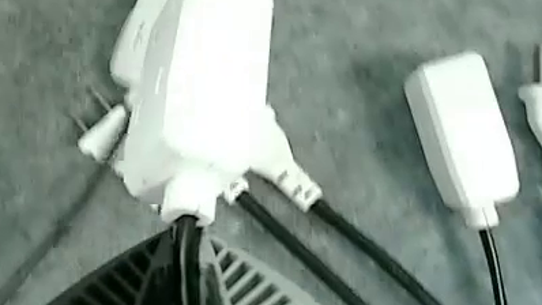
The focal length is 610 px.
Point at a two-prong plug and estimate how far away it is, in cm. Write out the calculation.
Location: (100, 128)
Opposite edges: (89, 156), (105, 98)
Apparent size = √((105 - 89)² + (156 - 98)²) = 60 px
Physical size ≈ 2.4 cm
Distance from the camera = focal length × physical size / apparent size = 610 × 2.4 / 60 = 24.4 cm
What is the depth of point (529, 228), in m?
0.215
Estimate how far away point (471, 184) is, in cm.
19.8
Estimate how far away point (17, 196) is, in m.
0.248
